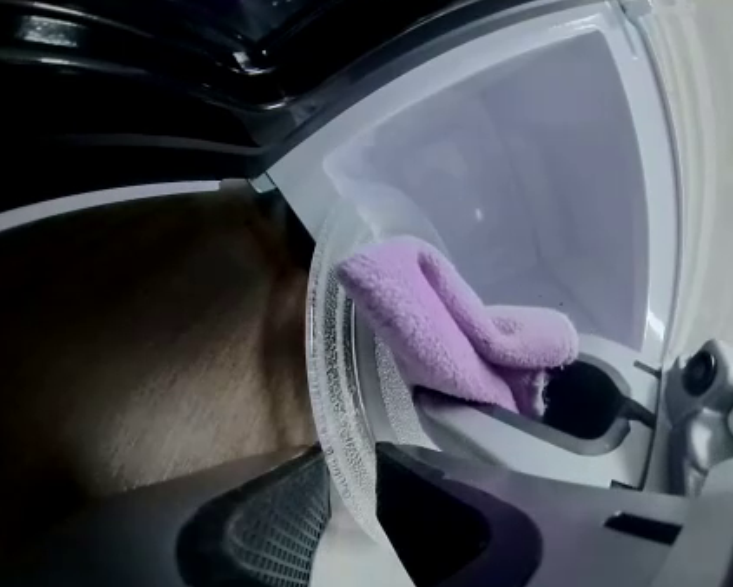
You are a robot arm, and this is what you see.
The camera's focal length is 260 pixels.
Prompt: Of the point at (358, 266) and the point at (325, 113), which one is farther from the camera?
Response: The point at (325, 113).

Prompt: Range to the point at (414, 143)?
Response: 35.3 centimeters.

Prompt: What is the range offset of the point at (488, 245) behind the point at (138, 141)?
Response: 35.9 centimeters.

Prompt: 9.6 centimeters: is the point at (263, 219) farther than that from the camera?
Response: Yes.

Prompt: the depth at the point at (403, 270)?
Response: 8.6 centimeters.

